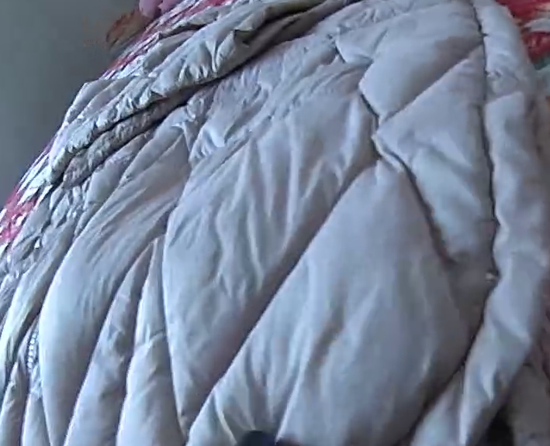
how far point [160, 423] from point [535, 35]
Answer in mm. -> The segment joining point [160, 423] and point [535, 35] has a length of 226 mm.
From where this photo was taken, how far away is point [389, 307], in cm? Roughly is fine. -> Looking through the camera, point [389, 307] is about 9 cm away.
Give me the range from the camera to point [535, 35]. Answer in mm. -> In this image, the depth of point [535, 35] is roughly 194 mm.
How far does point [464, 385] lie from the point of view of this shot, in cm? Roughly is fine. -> From the viewpoint of this photo, point [464, 385] is 8 cm away.
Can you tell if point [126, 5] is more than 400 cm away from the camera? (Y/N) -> N.
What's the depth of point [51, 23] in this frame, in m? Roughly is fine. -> From where the picture was taken, point [51, 23] is about 2.14 m away.
